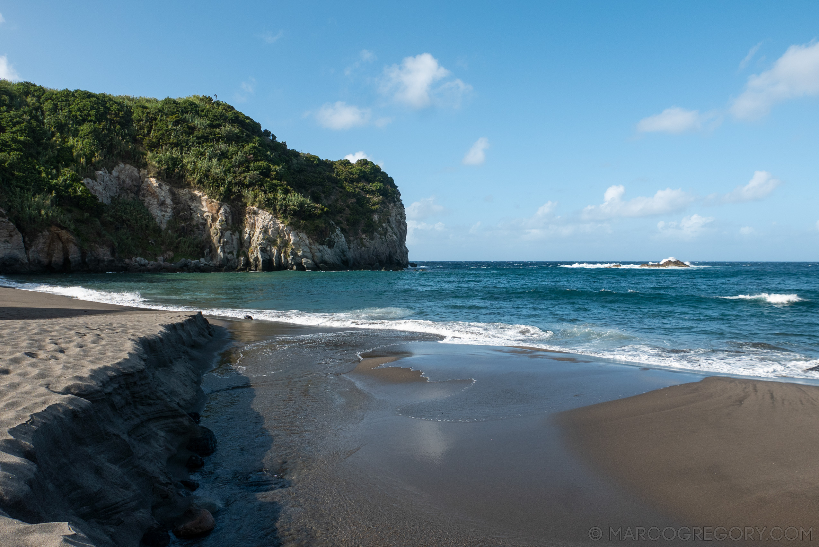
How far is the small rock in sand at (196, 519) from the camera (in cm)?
297.3
